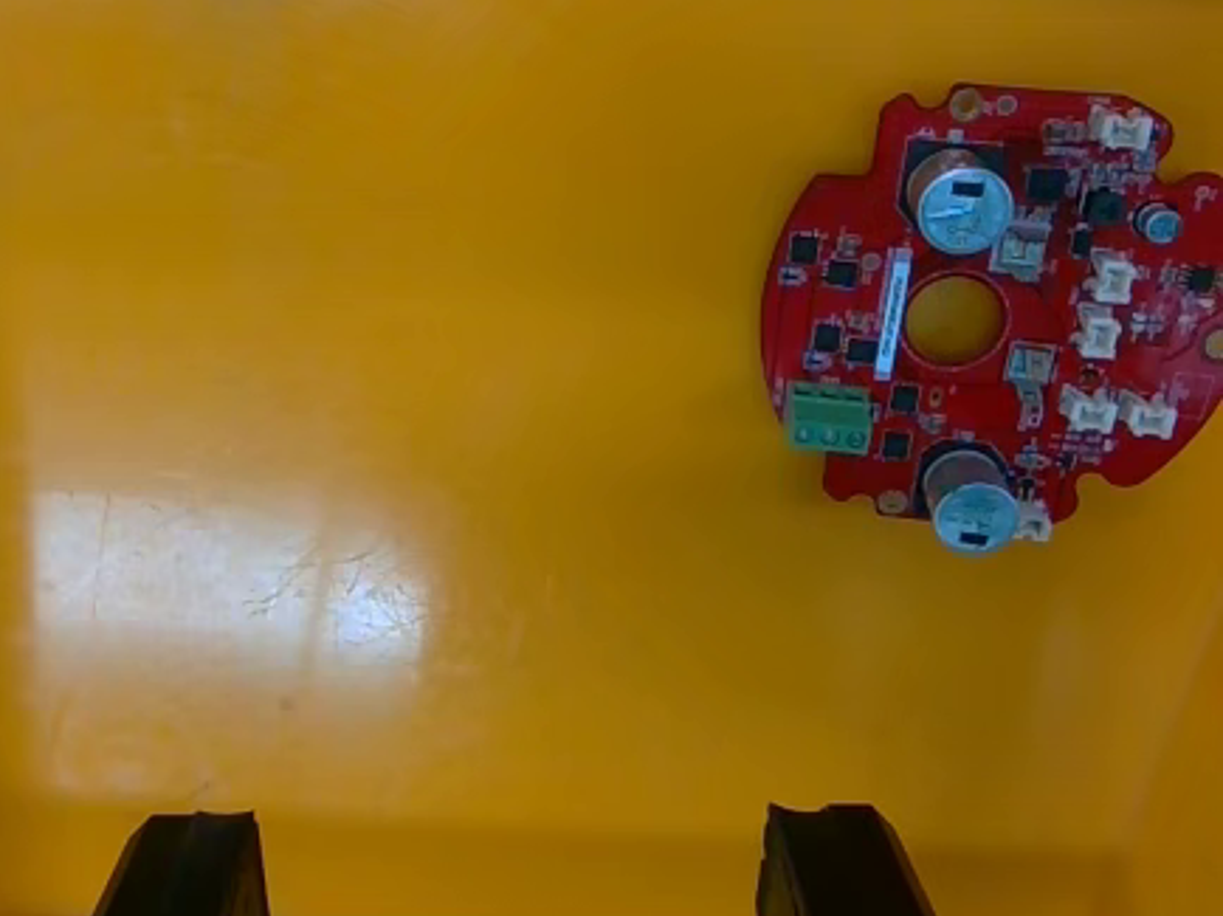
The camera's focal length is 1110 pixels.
- Checking: how far is the circuit board at column 1111, row 302 from the metal cylinder at column 967, row 503?
(a) 3.4 inches
(b) 6.4 inches
(c) 1.8 inches
(d) 1.0 inches
- (c)
- How far should the jaws open to grab the metal cylinder at column 967, row 503?
- 0.6 inches.
- Can you tell how far the circuit board at column 1111, row 302 is from the camera?
(a) 4.4 inches
(b) 8.2 inches
(c) 1.2 inches
(d) 2.3 inches
- (b)
- Depth reading at the metal cylinder at column 967, row 503?
(a) 5.1 inches
(b) 8.5 inches
(c) 23.9 inches
(d) 14.3 inches
- (b)
